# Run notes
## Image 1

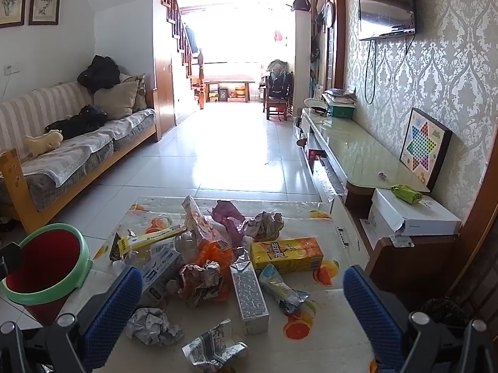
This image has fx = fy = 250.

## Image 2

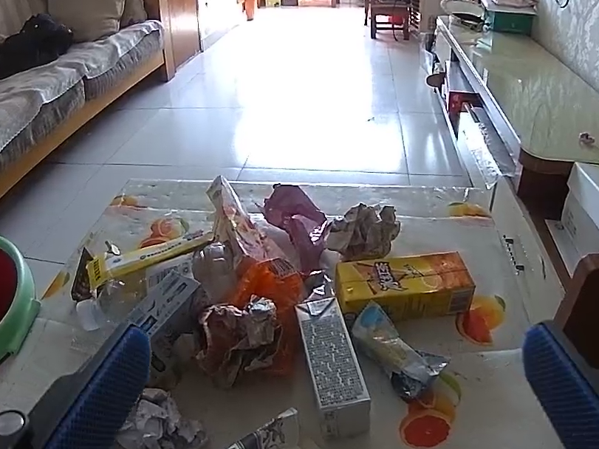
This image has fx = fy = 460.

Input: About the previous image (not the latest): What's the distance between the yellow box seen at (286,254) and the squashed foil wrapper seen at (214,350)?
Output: I'd say 218 mm.
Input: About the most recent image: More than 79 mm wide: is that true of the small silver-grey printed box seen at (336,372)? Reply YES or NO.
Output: NO
